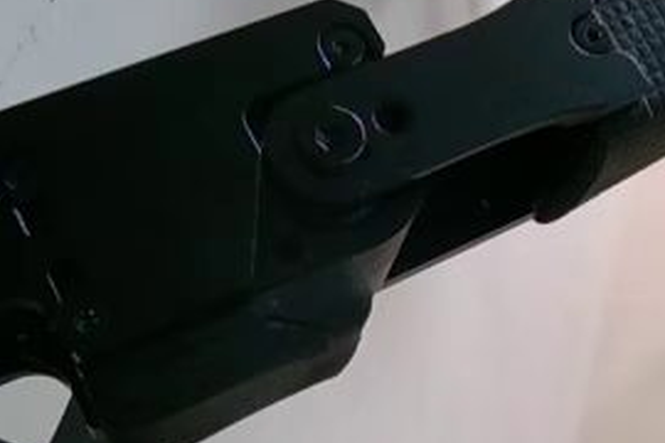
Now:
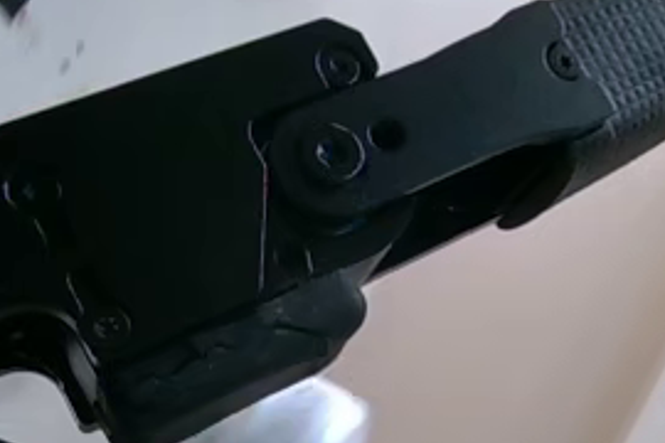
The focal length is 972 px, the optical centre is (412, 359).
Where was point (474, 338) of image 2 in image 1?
out of view
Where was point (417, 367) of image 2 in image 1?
out of view
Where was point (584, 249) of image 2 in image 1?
out of view
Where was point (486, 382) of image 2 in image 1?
out of view
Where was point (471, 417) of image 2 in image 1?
out of view
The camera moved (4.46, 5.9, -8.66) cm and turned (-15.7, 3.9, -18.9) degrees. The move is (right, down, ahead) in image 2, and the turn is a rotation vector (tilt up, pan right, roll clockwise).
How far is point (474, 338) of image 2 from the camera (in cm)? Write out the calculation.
Same point in image 1: out of view, so can't triangulate
Estimated depth ~ 99.8 cm
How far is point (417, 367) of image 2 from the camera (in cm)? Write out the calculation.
Same point in image 1: out of view, so can't triangulate
Estimated depth ~ 99.9 cm
